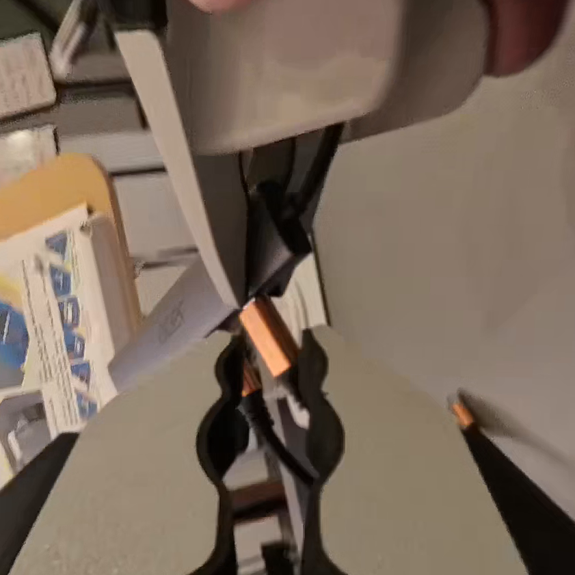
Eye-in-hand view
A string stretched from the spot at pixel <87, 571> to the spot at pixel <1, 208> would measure 0.54 meters.
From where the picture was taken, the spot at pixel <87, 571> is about 0.06 meters away.
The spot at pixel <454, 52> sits 0.12 meters from the camera.
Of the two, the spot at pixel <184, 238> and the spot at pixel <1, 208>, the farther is the spot at pixel <184, 238>.
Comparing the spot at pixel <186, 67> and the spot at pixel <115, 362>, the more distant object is the spot at pixel <115, 362>.
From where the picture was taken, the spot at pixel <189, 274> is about 0.17 meters away.
